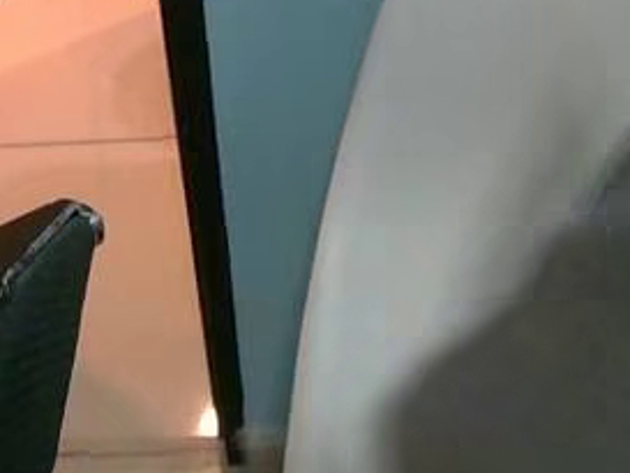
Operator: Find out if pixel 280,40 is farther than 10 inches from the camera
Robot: Yes
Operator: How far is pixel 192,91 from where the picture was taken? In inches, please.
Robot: 26.2
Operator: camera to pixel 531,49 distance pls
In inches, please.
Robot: 20.7
